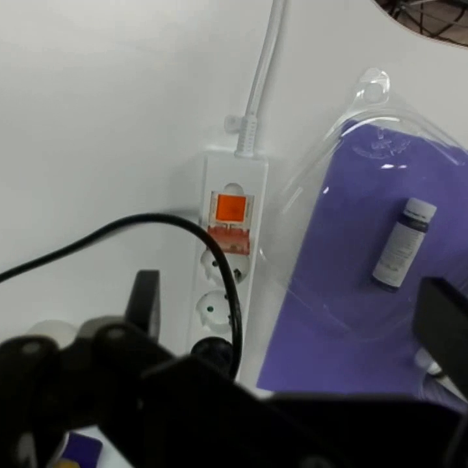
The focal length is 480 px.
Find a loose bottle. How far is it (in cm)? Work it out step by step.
Location: (403, 243)
Edge pixels: (384, 285), (423, 201)
Size in pixels = √((423 - 384)² + (285 - 201)²) = 93 px
Real size ≈ 7.6 cm
Depth = focal length × real size / size in pixels = 480 × 7.6 / 93 = 39.2 cm
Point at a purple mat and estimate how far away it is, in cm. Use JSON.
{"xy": [335, 364], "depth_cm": 44.9}
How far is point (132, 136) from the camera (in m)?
0.389
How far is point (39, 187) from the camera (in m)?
0.406
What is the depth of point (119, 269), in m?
0.428
